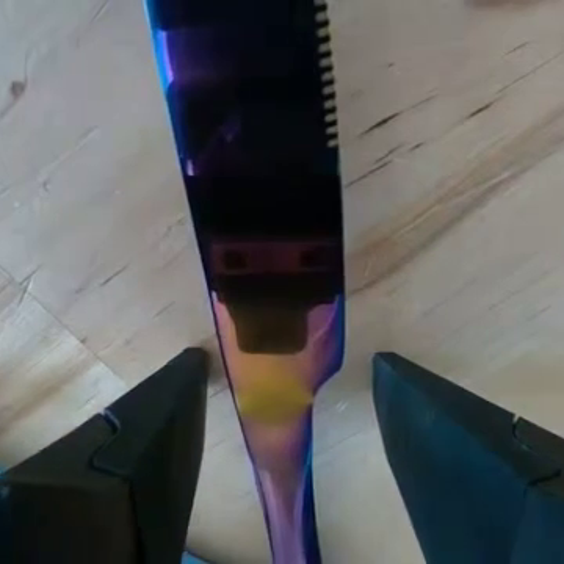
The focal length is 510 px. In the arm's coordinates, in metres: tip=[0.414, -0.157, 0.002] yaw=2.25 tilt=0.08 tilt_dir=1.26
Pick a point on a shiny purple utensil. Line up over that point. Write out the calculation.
Shiny purple utensil: pixel (254, 157)
Where the gripper would land: (288, 374)
Offset right in the image ≈ -0.010 m
Offset up in the image ≈ 0.050 m
Image right, in the arm's axes = (cos(yaw), sin(yaw)) = (cos(2.25), sin(2.25)) = (-0.628, 0.778)
Image up, in the arm's axes = (-sin(yaw), cos(yaw)) = (-0.778, -0.628)
Move = offset right × image right + offset up × image up = -0.010 × (-0.628, 0.778) + 0.050 × (-0.778, -0.628) = (-0.033, -0.039) m
Target = tip + move = (0.414, -0.157) + (-0.033, -0.039) = (0.381, -0.196) m
Length of the move = √((-0.033)² + (-0.039)²) = 0.051 m
Already lined up (within 0.02 m)? 0.051 ≥ 0.02, so no
